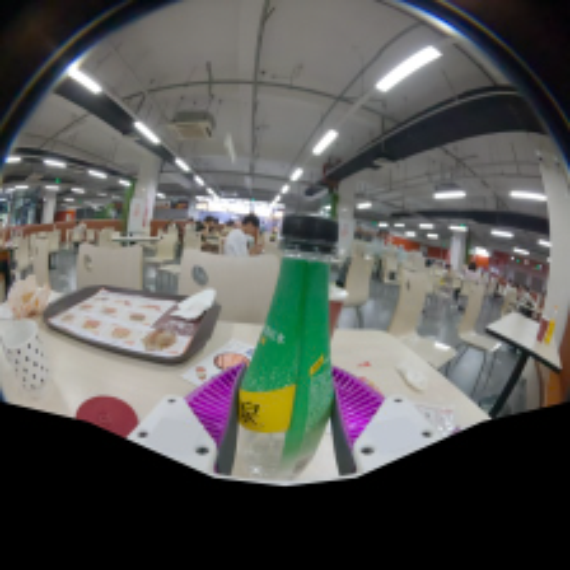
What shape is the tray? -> The tray is roughly rectangular with rounded corners.
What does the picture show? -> It is a fisheye view of a big dining hall with pale tables and chairs, a tray on the near table, and a bottle between purple gripper fingers.
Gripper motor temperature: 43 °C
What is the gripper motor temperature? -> The gripper motor temperature is 43 °C.
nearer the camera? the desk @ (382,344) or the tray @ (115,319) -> tray
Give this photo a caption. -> A gripper holds a green bottle in a large cafeteria.
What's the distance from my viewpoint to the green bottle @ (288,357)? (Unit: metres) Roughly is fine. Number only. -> 0.1
